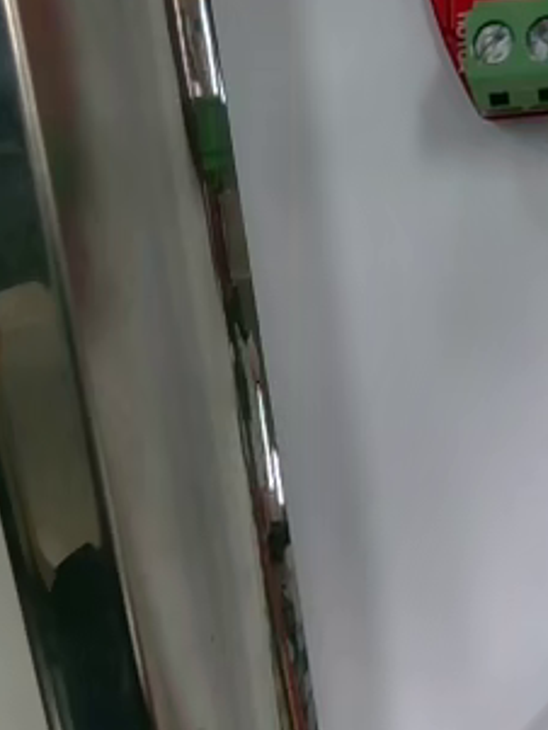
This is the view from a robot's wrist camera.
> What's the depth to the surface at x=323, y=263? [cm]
11.6
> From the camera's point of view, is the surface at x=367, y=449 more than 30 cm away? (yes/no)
No.
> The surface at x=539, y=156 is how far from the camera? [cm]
11.1
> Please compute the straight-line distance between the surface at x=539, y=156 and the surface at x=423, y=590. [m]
0.055
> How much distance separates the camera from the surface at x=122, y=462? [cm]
9.6
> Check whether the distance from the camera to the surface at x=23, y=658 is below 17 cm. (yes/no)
Yes.
